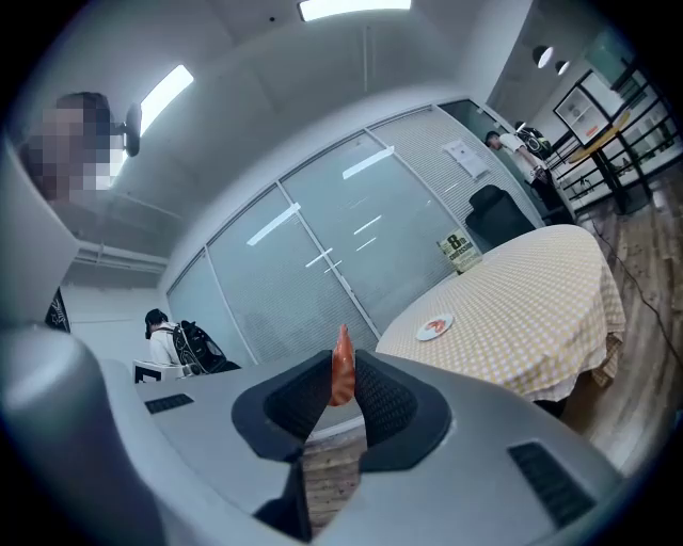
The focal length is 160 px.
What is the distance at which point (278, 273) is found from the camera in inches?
53.48

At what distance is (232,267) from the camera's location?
144.5cm

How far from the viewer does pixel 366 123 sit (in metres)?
1.404

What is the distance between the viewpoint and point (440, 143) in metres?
1.270

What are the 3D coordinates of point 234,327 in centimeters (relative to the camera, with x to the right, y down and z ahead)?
(-106.1, 54.4, 137.0)

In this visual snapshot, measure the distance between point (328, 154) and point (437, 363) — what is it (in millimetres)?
1852

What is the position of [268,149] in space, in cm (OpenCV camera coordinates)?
(-87.5, -146.2, 154.4)

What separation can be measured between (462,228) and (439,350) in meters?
1.217

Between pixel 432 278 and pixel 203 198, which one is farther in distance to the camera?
pixel 203 198

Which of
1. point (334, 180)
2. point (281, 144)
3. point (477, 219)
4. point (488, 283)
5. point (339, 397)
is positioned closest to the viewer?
point (339, 397)

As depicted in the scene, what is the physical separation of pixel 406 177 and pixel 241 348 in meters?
2.233

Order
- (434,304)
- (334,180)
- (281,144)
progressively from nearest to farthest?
(434,304) < (334,180) < (281,144)

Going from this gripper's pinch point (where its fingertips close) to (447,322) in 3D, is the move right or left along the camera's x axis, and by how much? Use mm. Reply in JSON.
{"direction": "right", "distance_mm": 375}

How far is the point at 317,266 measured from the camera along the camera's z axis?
4.309 feet

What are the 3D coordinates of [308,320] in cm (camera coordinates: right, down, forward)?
(-27.1, 39.1, 127.4)

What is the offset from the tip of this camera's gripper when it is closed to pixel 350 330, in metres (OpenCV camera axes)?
(0.073, 0.397, 1.114)

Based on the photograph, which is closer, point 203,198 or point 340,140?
point 340,140

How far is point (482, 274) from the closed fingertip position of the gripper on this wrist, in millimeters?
844

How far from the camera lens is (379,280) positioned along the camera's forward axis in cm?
122.9

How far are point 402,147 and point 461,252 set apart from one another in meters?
1.232

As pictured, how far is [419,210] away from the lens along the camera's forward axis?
1239 mm

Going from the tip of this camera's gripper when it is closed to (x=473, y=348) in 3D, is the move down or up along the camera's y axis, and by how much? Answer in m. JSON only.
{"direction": "down", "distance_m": 0.129}

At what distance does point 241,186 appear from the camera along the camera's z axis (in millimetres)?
1543

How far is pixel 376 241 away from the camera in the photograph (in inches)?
49.83

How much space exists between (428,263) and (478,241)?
1.702ft

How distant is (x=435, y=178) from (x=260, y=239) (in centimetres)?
173.5

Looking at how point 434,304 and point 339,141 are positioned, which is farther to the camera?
point 339,141
